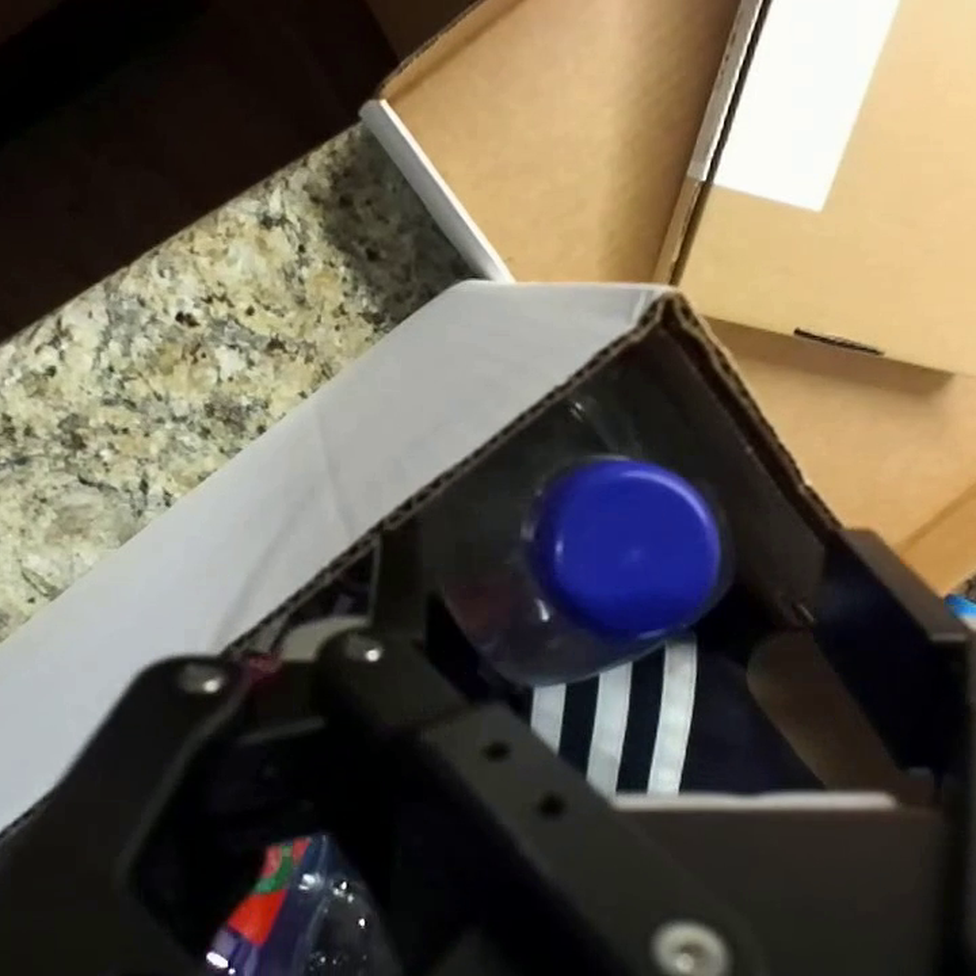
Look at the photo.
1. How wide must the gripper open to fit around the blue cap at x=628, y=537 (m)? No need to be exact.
0.03 meters.
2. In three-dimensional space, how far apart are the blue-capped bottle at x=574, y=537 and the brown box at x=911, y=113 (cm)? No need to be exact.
33 centimeters.
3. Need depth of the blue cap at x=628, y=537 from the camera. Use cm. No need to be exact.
16 centimeters.
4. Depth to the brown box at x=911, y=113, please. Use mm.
398 millimeters.
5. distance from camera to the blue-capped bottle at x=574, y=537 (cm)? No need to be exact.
16 centimeters.
